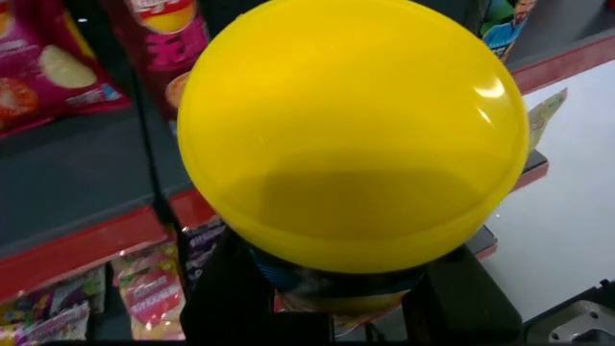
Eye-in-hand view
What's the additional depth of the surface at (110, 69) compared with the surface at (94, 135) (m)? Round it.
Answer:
By about 0.08 metres.
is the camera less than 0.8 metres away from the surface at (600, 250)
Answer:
No.
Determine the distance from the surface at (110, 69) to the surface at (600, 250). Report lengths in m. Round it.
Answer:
~1.68 metres
